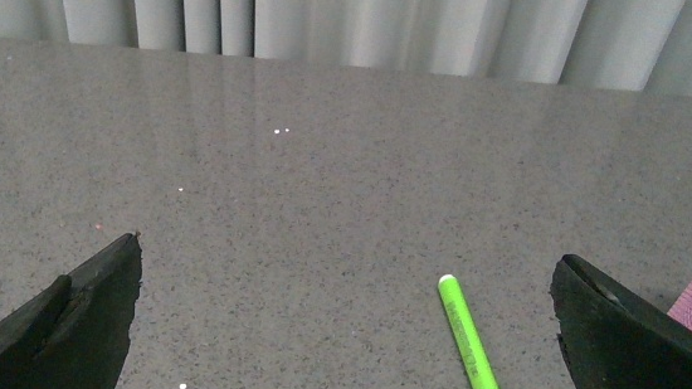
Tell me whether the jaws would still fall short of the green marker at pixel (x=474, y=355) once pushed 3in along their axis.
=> yes
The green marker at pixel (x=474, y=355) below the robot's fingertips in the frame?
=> Yes.
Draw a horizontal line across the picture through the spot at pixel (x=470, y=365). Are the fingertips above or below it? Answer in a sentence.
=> The fingertips appear above the spot at pixel (x=470, y=365) in the picture.
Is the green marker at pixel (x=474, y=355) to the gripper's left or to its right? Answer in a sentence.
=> To reach the green marker at pixel (x=474, y=355), the hand has to go right.
